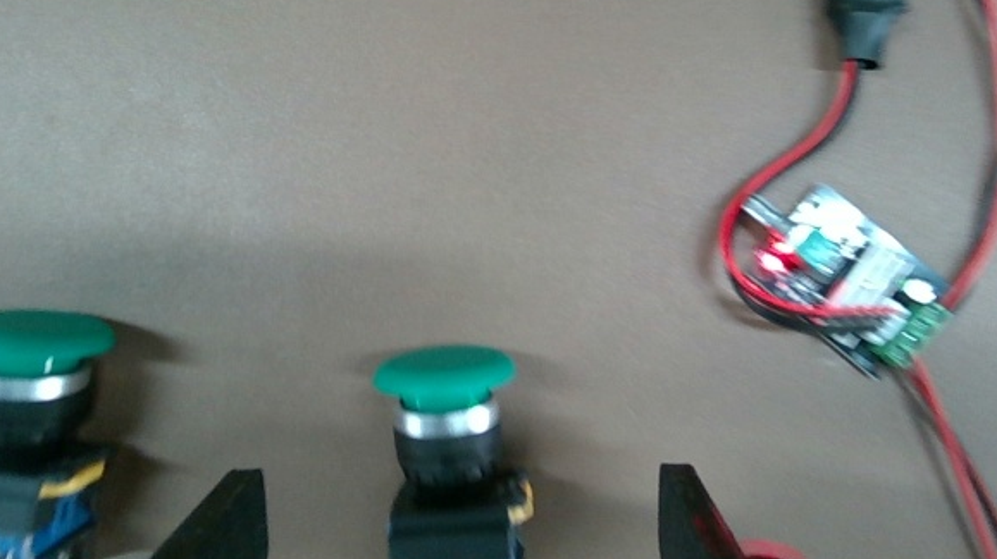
Input: How far forward along the approach axis does the green-capped button near (448,489) sit relative to the gripper's fingertips (inches)? Just the number.
Output: 0.6
Input: how do i move the hand so it points straight at the green-capped button near (448,489), left/right and up/down
Answer in inches. Just the number. Use signs: + is left and down.
Output: (0.2, 0.4)
